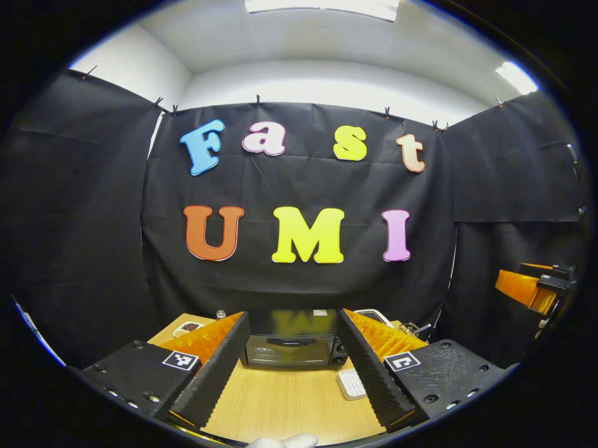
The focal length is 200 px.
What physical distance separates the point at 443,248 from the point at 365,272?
50.9 centimetres

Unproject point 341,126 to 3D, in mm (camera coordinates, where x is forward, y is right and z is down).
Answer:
(983, 241, -632)

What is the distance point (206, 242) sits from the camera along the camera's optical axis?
900 mm

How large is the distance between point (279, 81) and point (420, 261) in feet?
5.06

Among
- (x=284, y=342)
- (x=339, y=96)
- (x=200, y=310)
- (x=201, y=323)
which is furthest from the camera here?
(x=339, y=96)

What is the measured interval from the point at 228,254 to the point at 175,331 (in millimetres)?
497

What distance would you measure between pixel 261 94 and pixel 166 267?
1.28 m

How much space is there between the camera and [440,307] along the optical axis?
898mm

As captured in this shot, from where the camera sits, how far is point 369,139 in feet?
3.23

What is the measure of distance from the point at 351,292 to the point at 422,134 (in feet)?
3.74

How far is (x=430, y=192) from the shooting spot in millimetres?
927

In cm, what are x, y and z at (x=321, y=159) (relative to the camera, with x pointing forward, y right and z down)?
(96.9, 11.4, -37.7)

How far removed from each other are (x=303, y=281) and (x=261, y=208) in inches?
17.46

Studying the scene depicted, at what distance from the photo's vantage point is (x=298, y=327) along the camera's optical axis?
0.54 m

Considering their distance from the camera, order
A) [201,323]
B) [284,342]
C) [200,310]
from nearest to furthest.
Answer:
[284,342] < [201,323] < [200,310]

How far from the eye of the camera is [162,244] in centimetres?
85.1

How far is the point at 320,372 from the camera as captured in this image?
48.0cm

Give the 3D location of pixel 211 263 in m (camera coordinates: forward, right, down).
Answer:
(0.893, -0.430, 0.219)

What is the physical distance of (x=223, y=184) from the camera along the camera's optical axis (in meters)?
0.93

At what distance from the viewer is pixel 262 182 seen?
3.093ft

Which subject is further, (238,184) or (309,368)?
(238,184)

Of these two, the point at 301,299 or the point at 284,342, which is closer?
the point at 284,342

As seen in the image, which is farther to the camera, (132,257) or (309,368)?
(132,257)
